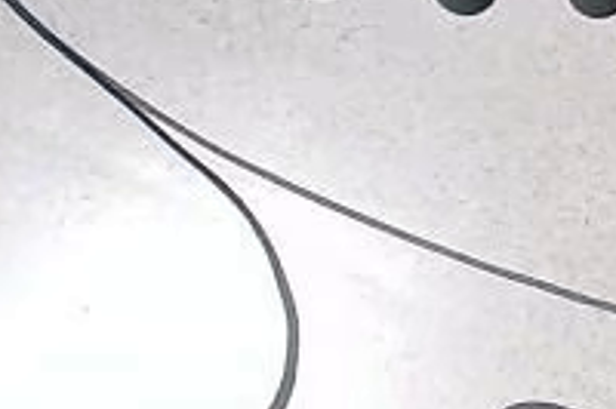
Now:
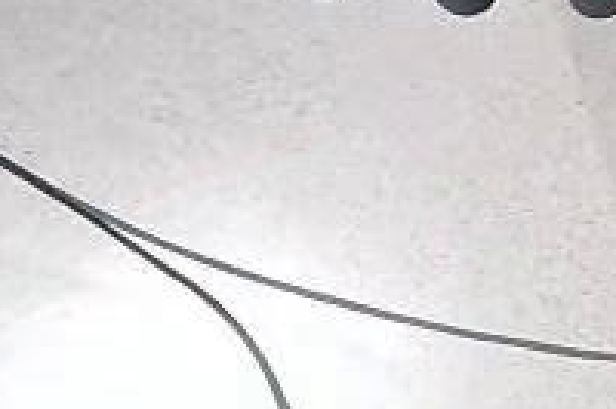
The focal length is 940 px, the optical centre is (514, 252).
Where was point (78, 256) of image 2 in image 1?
[108, 142]
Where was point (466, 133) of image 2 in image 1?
[505, 83]
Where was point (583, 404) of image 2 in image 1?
[576, 369]
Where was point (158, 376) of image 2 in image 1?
[165, 272]
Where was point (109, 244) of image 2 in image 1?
[140, 133]
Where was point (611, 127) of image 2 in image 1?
out of view
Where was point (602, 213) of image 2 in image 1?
out of view
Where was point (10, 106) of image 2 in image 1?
out of view
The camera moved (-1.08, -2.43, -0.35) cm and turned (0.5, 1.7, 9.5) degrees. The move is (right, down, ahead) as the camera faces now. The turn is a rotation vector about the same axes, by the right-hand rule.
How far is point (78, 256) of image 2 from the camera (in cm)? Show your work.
Match in image 1: (108, 142)
Lens distortion: small
Without the rotation = (108, 142) rotated by (-0.5, -1.7, -9.5) degrees = (63, 221)
Shift in y = 221 - 256 = -35 px
Pixels from centre = 221 - 252 = -31 px
Depth = (focal length × move down - pixels from centre × move ahead) / shift = (940 × (-2.43) - (-31) × (-0.35)) / (-35) = (-2284.2 - 10.85) / (-35) = -2295.05 / (-35) = 65.6 cm
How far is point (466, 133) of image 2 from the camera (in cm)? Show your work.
Match in image 1: (505, 83)
Lens distortion: small
Without the rotation = (505, 83) rotated by (-0.5, -1.7, -9.5) degrees = (450, 97)
Shift in y = 97 - 133 = -36 px
Pixels from centre = 97 - 252 = -155 px
Depth = (focal length × move down - pixels from centre × move ahead) / shift = (940 × (-2.43) - (-155) × (-0.35)) / (-36) = (-2284.2 - 54.25) / (-36) = -2338.45 / (-36) = 65.0 cm
